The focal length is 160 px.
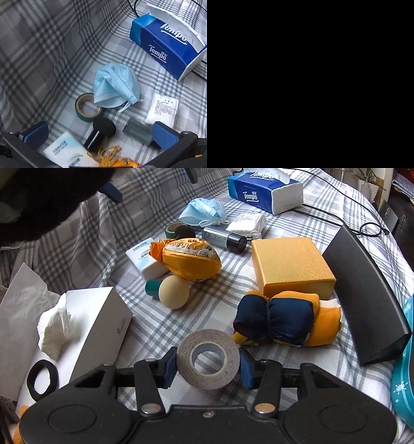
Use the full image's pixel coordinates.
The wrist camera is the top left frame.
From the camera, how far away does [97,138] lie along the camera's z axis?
235 millimetres

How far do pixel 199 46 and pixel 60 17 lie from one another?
266 millimetres

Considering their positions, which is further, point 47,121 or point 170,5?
point 170,5

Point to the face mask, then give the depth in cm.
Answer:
(114, 87), 26.5 cm

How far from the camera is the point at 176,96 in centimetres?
30.1

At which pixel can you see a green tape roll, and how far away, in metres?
(87, 106), 0.286 metres

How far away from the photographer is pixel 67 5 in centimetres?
24.6

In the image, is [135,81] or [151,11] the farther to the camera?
[151,11]

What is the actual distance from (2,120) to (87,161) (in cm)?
12.6

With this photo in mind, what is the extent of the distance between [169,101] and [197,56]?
0.114 metres

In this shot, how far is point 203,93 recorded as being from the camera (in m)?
0.308

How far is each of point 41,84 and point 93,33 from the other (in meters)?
0.167

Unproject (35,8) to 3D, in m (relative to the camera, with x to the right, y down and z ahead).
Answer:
(-0.099, -0.110, 0.206)

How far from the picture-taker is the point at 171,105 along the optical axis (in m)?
0.257

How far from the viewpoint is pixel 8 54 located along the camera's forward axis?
0.607ft

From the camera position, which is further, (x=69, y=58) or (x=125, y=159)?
(x=69, y=58)

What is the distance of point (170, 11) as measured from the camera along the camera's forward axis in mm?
455

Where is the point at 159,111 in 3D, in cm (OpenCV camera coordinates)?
(9.3, 4.6, 25.6)

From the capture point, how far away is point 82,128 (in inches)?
10.40

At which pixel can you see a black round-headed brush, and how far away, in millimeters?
(100, 133), 238 millimeters
